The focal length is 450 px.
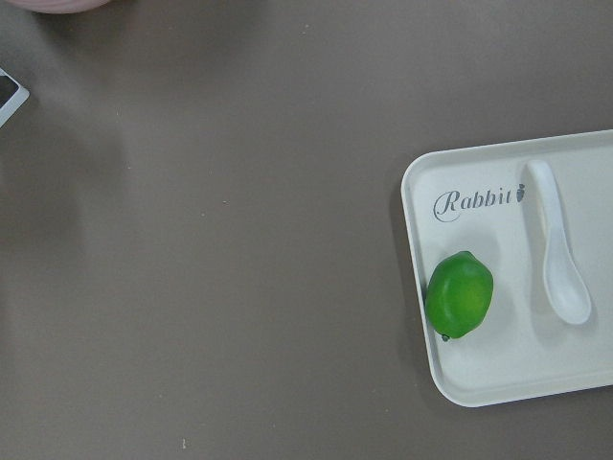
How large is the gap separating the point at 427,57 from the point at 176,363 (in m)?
0.36

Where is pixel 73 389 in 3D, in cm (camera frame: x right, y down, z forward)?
(-19.6, 13.2, 37.3)

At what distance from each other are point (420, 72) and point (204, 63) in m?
0.20

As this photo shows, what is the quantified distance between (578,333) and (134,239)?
401 mm

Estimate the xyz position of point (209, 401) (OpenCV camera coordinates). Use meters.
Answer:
(-0.082, 0.142, 0.376)

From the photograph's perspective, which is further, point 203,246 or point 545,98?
point 545,98

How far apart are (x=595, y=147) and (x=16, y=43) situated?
1.793 feet

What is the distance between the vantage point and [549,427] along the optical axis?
15.14 inches

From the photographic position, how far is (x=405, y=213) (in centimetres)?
38.9

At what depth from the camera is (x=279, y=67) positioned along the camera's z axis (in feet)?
1.36

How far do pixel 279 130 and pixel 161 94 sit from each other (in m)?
0.11

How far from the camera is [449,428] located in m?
0.38

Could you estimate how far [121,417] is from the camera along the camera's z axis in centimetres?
37.2

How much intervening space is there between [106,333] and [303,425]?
184mm

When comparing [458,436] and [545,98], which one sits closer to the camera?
[458,436]

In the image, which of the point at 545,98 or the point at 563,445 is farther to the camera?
the point at 545,98

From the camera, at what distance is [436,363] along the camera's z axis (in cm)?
38.1

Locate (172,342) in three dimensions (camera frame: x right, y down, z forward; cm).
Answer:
(-11.5, 9.4, 38.1)

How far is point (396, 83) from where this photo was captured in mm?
417

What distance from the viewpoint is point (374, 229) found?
400 millimetres

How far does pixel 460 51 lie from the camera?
424 mm
